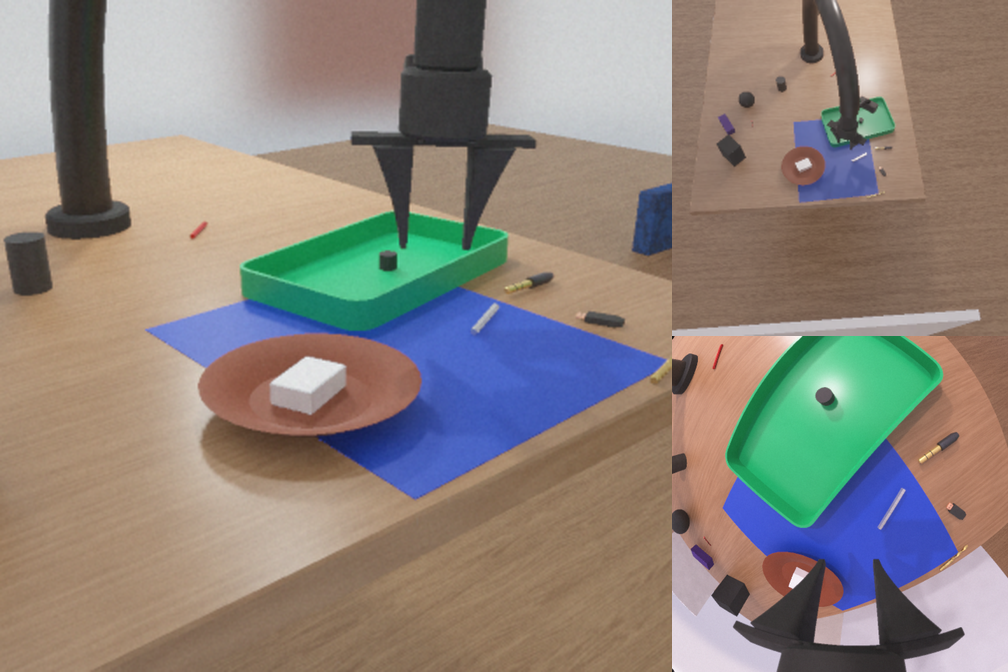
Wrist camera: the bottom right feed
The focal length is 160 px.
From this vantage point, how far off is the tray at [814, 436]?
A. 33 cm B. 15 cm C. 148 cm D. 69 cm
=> B.
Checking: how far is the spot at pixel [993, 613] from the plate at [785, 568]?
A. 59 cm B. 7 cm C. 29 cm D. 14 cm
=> A.
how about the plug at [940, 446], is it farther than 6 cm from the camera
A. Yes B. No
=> A.
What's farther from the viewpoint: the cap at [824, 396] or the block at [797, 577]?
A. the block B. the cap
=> A.
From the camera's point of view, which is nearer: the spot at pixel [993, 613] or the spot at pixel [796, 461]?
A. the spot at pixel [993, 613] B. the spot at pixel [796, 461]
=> B.
